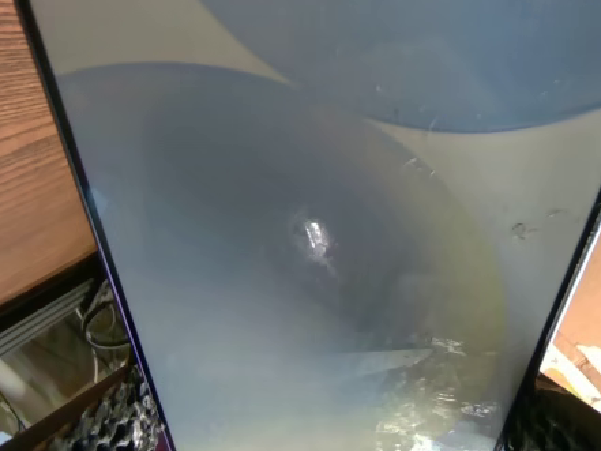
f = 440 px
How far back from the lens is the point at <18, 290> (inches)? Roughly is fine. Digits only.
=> 14
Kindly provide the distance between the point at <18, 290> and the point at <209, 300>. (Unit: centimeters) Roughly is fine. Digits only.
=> 36
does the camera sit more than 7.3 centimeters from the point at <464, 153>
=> no
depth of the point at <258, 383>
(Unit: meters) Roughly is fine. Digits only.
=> 0.08
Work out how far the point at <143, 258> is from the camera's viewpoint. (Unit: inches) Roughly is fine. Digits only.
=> 3
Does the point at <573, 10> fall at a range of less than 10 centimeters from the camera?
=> yes
